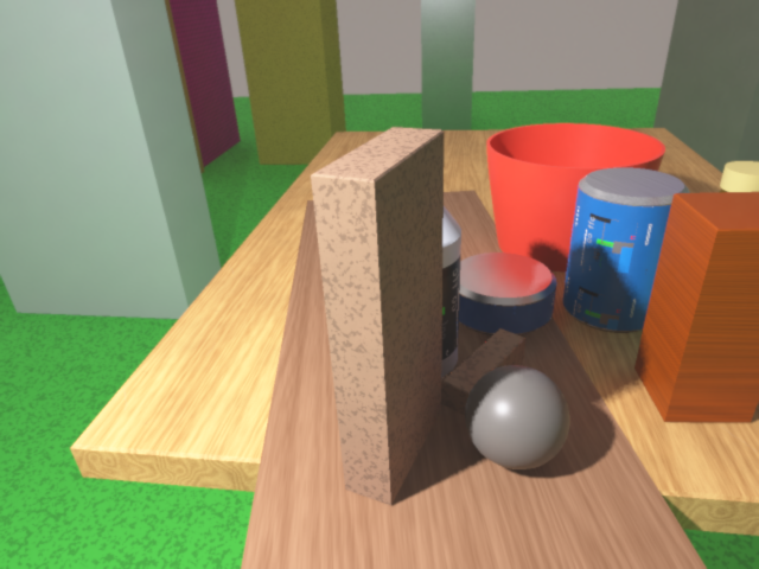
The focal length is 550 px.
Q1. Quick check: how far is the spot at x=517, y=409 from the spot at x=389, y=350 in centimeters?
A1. 8 cm

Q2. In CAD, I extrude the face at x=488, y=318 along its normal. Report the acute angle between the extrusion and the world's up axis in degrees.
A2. 90°

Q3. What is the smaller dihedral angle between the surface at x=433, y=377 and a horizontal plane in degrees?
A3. 90°

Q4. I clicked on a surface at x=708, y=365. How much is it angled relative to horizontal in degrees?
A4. 90°

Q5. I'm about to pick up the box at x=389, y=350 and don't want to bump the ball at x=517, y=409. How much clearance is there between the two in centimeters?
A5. 2 cm

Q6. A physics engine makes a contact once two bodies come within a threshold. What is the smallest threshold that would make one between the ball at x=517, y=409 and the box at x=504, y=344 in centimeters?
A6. 1 cm

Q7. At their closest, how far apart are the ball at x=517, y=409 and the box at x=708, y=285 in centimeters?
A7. 7 cm

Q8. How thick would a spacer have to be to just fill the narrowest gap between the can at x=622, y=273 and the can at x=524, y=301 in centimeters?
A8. 1 cm

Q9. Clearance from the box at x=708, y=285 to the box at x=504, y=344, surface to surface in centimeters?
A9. 7 cm

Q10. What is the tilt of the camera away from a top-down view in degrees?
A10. 61°

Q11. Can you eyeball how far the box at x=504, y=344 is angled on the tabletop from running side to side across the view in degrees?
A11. 50°

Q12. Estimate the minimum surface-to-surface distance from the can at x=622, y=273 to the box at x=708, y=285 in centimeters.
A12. 4 cm

